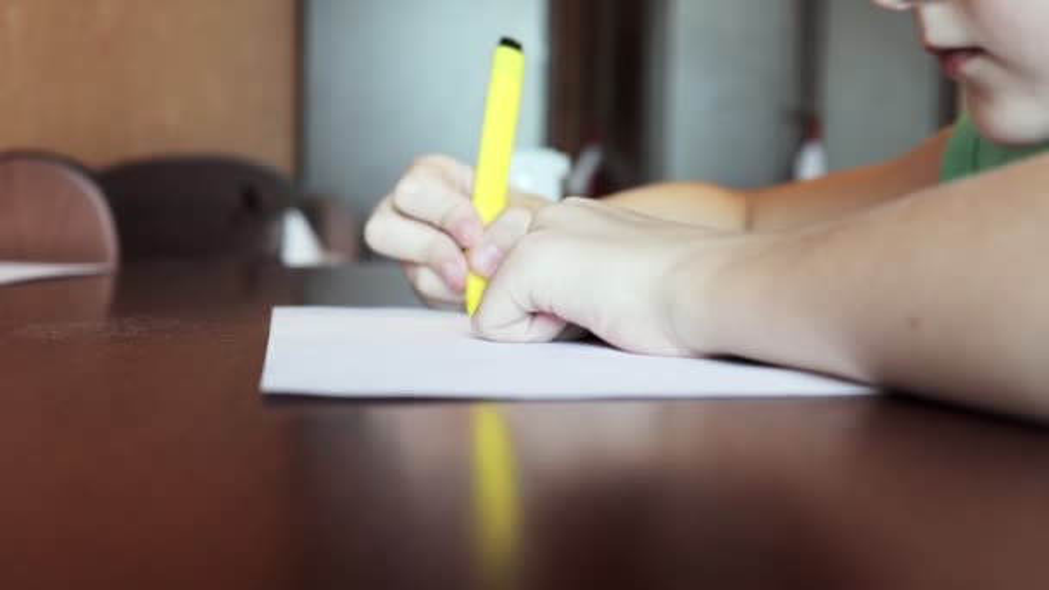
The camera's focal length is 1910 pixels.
Question: What's the depth of the white object on table at (490, 364) in this frame?
Answer: approx. 0.87 m

Question: What's the depth of the yellow marker at (497, 149) in this frame?
Answer: approx. 1.08 m

Question: What's the depth of the wooden chair at (197, 207) in this frame?
Answer: approx. 3.32 m

